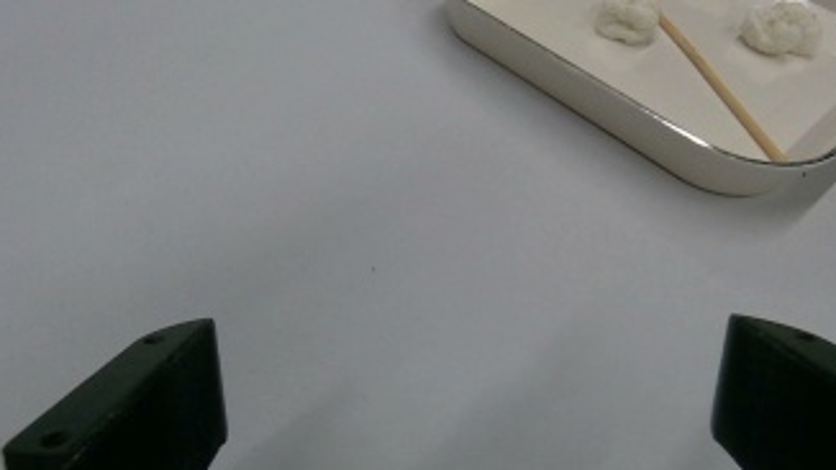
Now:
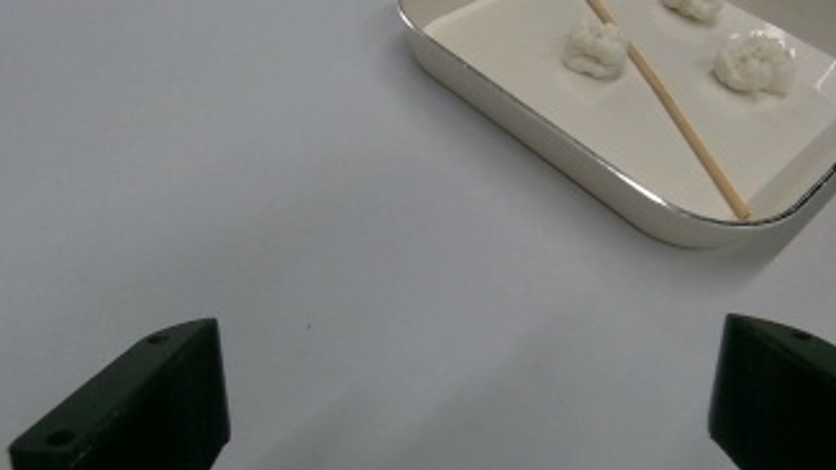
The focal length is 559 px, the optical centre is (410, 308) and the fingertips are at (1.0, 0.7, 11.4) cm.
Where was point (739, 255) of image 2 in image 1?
[777, 204]
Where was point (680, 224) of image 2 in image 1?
[725, 168]
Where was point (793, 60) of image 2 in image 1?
[819, 22]
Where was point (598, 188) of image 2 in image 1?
[641, 141]
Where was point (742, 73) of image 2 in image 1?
[771, 35]
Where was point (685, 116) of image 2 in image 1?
[718, 75]
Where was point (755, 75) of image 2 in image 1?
[784, 36]
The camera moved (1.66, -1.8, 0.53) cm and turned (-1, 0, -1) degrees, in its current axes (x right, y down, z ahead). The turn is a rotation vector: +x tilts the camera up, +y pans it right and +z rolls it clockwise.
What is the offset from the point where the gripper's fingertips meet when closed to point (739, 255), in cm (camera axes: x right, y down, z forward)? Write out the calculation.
Same point in image 1: (777, 204)
Lens distortion: small
With the camera's turn undone = (777, 204) rotated by (1, 0, 1) degrees = (780, 200)
Shift in y = 200 - 255 = -55 px
Pixels from centre = 200 - 308 = -108 px
Depth = (focal length * move down - pixels from centre * move ahead) / shift = (559 * (-1.8) - (-108) * 0.53) / (-55) = (-1006.2 - (-57.24)) / (-55) = -948.96 / (-55) = 17.3 cm
Right of the camera = (x - centre x) * depth / focal length = (739 - 410) * 17.3 / 559 = 10.2 cm
Down from the camera = (y - centre y) * depth / focal length = (255 - 308) * 17.3 / 559 = -1.6 cm
Offset = (right, down, depth) - fingertips = (10.2, -1.6, 17.3) - (1.0, 0.7, 11.4) = (9.2, -2.3, 5.9) cm
Would the fingertips close on that exact spot? no
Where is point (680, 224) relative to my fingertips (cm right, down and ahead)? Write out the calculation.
Same point in image 1: (725, 168)
Lens distortion: small
With the camera's turn undone = (725, 168) rotated by (1, 0, 1) degrees = (729, 163)
Shift in y = 163 - 224 = -61 px
Pixels from centre = 163 - 308 = -145 px
Depth = (focal length * move down - pixels from centre * move ahead) / shift = (559 * (-1.8) - (-145) * 0.53) / (-61) = (-1006.2 - (-76.85)) / (-61) = -929.35 / (-61) = 15.2 cm
Right of the camera = (x - centre x) * depth / focal length = (680 - 410) * 15.2 / 559 = 7.3 cm
Down from the camera = (y - centre y) * depth / focal length = (224 - 308) * 15.2 / 559 = -2.3 cm
Offset = (right, down, depth) - fingertips = (7.3, -2.3, 15.2) - (1.0, 0.7, 11.4) = (6.3, -3.0, 3.8) cm
Would the fingertips close on that exact spot? no
